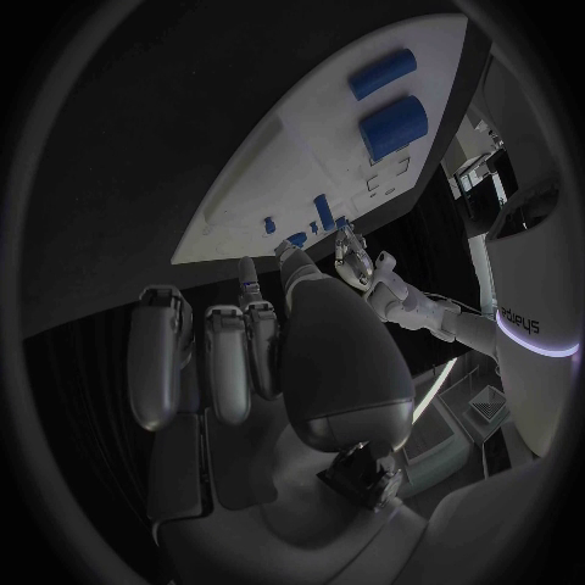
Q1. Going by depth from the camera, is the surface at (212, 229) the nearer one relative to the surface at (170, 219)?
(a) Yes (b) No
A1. (b) No

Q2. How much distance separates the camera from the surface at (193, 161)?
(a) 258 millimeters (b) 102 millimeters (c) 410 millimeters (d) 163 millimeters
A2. (b) 102 millimeters

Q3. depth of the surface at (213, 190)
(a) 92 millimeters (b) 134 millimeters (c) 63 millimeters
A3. (b) 134 millimeters

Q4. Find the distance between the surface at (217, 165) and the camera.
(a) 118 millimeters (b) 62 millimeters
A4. (a) 118 millimeters

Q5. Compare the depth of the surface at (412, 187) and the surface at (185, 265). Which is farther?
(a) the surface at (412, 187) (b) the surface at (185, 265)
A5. (a) the surface at (412, 187)

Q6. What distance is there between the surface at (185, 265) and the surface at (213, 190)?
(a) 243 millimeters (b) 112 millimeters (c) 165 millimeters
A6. (c) 165 millimeters

